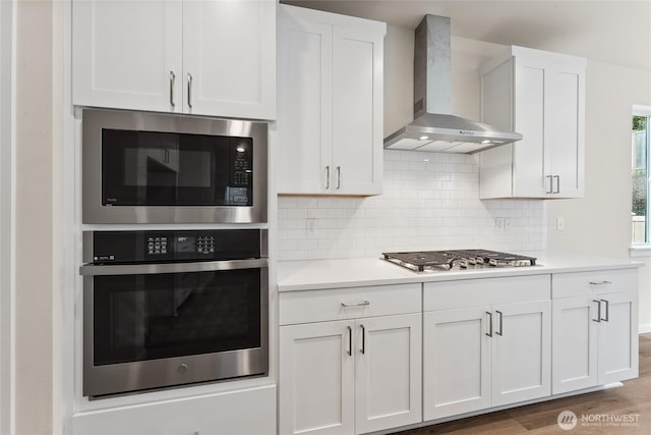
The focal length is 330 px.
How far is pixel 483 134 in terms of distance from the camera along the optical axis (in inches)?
81.4

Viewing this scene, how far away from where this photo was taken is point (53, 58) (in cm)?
124

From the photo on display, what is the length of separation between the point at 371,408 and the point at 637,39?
3.44 m

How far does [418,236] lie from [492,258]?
59 cm

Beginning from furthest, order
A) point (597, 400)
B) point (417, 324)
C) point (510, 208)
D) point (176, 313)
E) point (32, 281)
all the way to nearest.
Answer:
point (510, 208) > point (597, 400) > point (417, 324) > point (176, 313) > point (32, 281)

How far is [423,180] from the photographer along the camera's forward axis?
8.30ft

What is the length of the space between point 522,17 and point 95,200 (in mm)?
2862

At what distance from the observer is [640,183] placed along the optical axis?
134 inches

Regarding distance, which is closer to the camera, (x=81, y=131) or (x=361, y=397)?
(x=81, y=131)

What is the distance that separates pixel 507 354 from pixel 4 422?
2286 millimetres

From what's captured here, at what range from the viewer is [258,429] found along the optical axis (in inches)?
59.3

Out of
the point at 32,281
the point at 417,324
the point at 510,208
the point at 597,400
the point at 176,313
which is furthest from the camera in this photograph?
the point at 510,208

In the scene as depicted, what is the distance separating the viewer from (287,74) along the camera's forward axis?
6.18ft

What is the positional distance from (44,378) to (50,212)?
2.03 feet

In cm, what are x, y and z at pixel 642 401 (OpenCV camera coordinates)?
(209, 122, 218)

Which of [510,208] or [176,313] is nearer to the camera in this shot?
[176,313]

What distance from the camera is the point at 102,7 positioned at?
1.34 meters

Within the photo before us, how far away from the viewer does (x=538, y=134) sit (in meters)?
2.42

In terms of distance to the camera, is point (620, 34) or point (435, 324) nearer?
point (435, 324)

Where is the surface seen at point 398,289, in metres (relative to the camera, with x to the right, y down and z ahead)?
(0.37, 0.37, 1.70)

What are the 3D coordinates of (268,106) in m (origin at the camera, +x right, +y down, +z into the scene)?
(-0.26, -0.51, 1.52)

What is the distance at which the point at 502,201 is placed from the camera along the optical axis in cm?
273

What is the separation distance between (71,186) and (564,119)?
3.08 m
